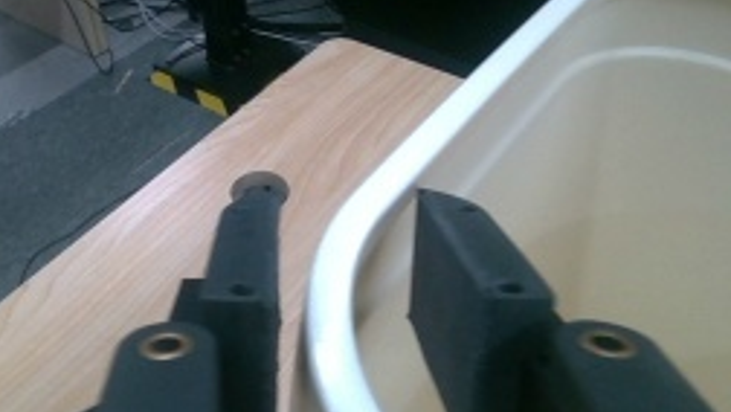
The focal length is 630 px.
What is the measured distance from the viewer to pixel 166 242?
0.476 m

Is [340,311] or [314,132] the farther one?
[314,132]

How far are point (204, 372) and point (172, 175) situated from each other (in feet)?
1.611

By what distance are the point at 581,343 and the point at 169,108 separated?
5.069 ft

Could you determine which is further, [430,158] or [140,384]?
[430,158]

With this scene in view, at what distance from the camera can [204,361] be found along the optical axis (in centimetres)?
6.5

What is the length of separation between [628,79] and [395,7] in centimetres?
135.3

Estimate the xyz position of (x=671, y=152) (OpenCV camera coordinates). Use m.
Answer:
(0.093, -0.016, 0.207)

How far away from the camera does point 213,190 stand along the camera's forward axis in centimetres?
51.9

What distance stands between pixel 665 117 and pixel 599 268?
0.059 m

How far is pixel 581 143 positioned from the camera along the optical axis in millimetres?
206

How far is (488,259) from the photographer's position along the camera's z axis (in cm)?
8.4

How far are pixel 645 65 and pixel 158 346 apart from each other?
0.176 metres

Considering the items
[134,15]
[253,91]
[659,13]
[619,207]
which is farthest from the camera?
[134,15]

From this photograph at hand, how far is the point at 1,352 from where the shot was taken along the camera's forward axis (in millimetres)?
395

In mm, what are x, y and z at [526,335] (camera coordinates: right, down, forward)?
(19, 15, 77)

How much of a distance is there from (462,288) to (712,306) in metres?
0.176

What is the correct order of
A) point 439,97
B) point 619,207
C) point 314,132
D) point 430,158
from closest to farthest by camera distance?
point 430,158 < point 619,207 < point 314,132 < point 439,97

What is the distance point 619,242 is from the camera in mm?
228

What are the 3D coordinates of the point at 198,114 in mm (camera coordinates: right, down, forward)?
(-410, -224, 1503)

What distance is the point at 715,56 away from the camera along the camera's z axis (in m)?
0.190

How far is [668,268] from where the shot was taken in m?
0.225

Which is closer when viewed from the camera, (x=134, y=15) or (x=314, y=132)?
(x=314, y=132)
